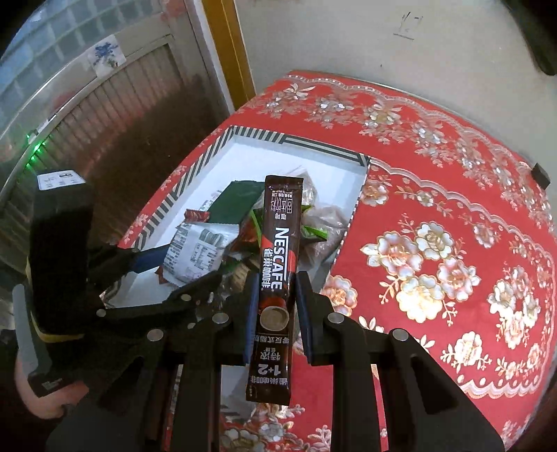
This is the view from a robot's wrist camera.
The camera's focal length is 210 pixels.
How far away from the viewer does the brown Nescafe coffee stick located at (277, 264) sit? 123 millimetres.
What's the depth to the surface at (169, 257)? 183 millimetres.
Please verify whether the lens is less than 600 millimetres from the red flowered tablecloth located at (453, 195). Write 1 for yes and 0 for no. 1
Tell me the distance from the viewpoint to the surface at (107, 245). 156 millimetres.
If I'm looking through this camera, how far away is the surface at (245, 215)? 235 millimetres.
